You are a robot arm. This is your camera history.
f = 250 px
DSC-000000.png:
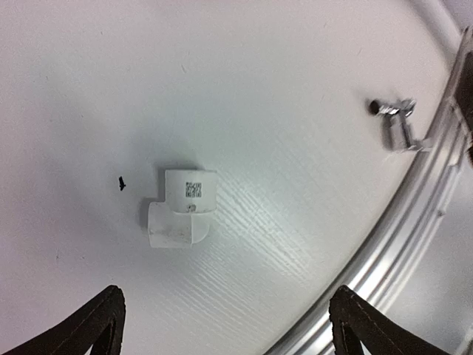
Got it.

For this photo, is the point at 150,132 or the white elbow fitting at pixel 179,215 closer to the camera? the white elbow fitting at pixel 179,215
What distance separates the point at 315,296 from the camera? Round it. 23 cm
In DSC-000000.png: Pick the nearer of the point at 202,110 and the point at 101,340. the point at 101,340
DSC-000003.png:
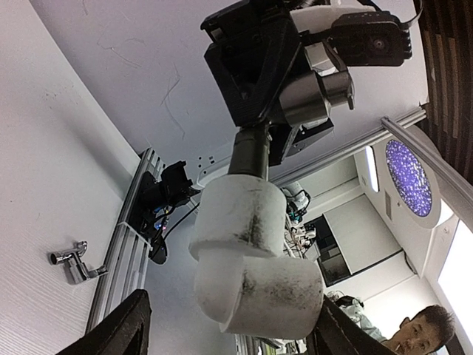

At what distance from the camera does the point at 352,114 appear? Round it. 70 cm
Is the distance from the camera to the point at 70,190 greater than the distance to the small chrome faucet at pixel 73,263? yes
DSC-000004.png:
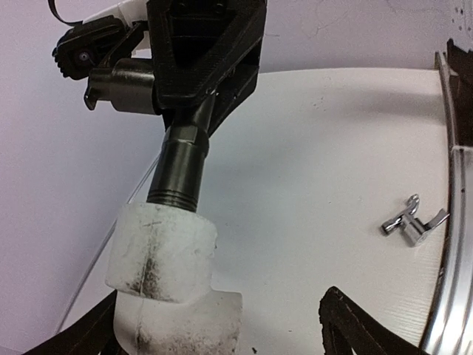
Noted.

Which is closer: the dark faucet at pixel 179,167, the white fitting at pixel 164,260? the white fitting
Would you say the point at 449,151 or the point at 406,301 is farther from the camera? the point at 449,151
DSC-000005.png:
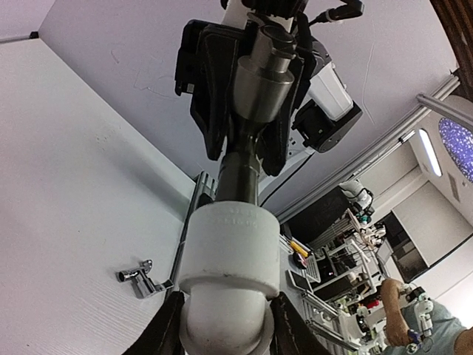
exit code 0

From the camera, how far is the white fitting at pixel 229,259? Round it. 8 cm
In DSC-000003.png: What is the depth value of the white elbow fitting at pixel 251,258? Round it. 8 cm
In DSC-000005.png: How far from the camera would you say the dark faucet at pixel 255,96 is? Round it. 11 cm
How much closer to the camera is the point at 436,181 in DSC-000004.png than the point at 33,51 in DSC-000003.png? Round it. 8 cm
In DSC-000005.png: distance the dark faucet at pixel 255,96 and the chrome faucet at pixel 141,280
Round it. 39 cm
